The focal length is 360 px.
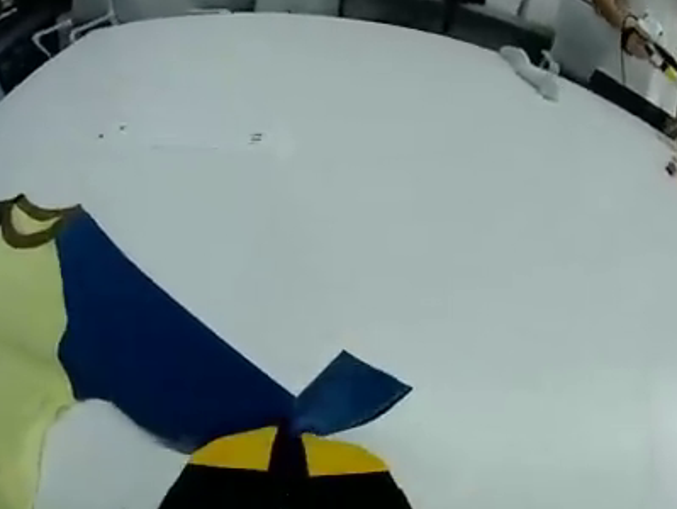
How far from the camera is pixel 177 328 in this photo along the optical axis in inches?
10.06

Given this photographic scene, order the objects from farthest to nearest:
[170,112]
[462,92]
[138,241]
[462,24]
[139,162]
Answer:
[462,24]
[462,92]
[170,112]
[139,162]
[138,241]

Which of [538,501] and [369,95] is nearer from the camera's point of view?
[538,501]

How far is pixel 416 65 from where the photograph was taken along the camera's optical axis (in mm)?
613

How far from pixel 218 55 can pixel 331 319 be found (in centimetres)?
56.1

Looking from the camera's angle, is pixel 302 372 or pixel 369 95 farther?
pixel 369 95

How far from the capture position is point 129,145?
0.392 metres

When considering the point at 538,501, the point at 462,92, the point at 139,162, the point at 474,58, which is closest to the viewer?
the point at 538,501

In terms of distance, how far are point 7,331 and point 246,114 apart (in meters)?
0.393

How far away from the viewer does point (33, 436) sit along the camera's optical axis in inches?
6.88

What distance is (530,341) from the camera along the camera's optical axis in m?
0.290

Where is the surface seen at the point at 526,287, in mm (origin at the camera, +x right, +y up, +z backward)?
(192, -31, -325)

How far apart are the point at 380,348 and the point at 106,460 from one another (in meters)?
0.229

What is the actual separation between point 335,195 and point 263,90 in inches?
9.67

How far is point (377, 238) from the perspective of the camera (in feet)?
1.109

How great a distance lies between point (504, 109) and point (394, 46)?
274 mm

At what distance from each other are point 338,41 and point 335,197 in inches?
18.83

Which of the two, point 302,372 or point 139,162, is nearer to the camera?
point 302,372

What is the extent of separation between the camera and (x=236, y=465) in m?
0.079

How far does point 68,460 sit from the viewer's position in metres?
0.177

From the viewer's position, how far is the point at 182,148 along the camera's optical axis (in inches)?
15.44

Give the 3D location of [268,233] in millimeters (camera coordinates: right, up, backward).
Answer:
(-64, 20, -327)

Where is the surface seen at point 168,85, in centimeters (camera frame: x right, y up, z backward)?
(-26.7, 28.3, -49.1)
